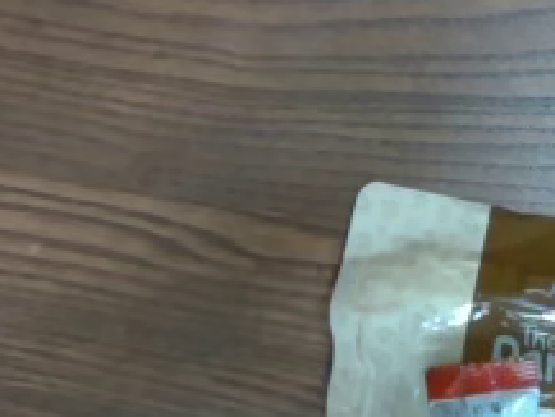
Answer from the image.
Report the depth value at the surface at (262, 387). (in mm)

~286 mm

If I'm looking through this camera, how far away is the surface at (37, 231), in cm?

~30.1 cm

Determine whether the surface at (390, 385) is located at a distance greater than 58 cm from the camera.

nope

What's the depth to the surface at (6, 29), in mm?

~300 mm

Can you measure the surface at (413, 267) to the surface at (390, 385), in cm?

~3.7 cm

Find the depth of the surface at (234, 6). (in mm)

~283 mm

